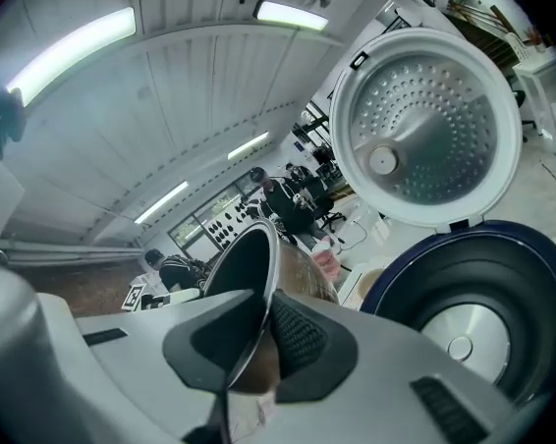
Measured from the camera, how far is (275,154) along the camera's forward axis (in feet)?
16.61

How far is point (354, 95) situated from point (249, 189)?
4.91 meters

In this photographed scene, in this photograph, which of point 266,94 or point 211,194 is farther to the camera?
point 211,194

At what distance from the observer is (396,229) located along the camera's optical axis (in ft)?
5.10

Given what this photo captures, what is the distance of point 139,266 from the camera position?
2914mm

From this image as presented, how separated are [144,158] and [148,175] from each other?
1.392 feet

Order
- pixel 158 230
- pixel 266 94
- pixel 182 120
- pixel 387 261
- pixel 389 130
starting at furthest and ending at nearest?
pixel 158 230
pixel 266 94
pixel 182 120
pixel 387 261
pixel 389 130

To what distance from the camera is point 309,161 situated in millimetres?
5563

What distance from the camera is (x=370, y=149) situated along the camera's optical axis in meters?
0.20

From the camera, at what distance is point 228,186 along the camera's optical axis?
14.996 feet

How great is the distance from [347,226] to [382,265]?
221.9 centimetres

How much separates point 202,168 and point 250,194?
1.95m

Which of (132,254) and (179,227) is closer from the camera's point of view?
(132,254)

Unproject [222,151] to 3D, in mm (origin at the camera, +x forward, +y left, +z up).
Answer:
(3185, 1314, 1689)

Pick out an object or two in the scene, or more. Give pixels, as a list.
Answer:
- cooker [478,305]

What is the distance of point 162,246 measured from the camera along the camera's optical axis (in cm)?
349.1

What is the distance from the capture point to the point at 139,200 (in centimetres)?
211.5

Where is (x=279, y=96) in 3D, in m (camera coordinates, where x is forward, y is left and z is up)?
(2.744, -0.079, 2.833)
